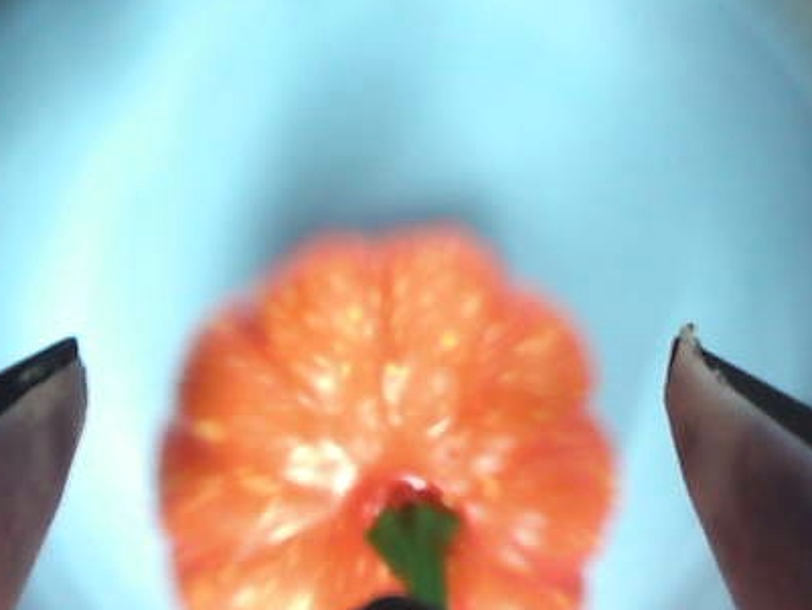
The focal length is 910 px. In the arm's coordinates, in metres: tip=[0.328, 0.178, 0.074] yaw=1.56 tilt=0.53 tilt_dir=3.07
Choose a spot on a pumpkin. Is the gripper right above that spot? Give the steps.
Pumpkin: pixel (393, 463)
Going straight down, the gripper lands at: (377, 361)
Offset right in the image ~ 0.002 m
Offset up in the image ~ -0.015 m
Image right, in the arm's axes = (cos(yaw), sin(yaw)) = (cos(1.56), sin(1.56)) = (0.011, 1.000)
Image up, in the arm's axes = (-sin(yaw), cos(yaw)) = (-1.000, 0.011)
Move = offset right * image right + offset up * image up = 0.002 * (0.011, 1.000) + (-0.015) * (-1.000, 0.011) = (0.015, 0.002) m
Goal = tip + move = (0.328, 0.178) + (0.015, 0.002) = (0.343, 0.180) m
Distance to move = sqrt(0.015**2 + 0.002**2) = 0.015 m
Lined up (within 0.02 m)? 0.015 < 0.02, so yes
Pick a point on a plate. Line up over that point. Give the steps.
Plate: pixel (383, 47)
Going straight down, the gripper lands at: (377, 361)
Offset right in the image ~ 0.002 m
Offset up in the image ~ 0.065 m
Image right, in the arm's axes = (cos(yaw), sin(yaw)) = (cos(1.56), sin(1.56)) = (0.011, 1.000)
Image up, in the arm's axes = (-sin(yaw), cos(yaw)) = (-1.000, 0.011)
Move = offset right * image right + offset up * image up = 0.002 * (0.011, 1.000) + 0.065 * (-1.000, 0.011) = (-0.065, 0.003) m
Goal = tip + move = (0.328, 0.178) + (-0.065, 0.003) = (0.263, 0.181) m
Distance to move = sqrt((-0.065)**2 + 0.003**2) = 0.065 m
Lined up before moving (within 0.02 m)? 0.065 >= 0.02, so no
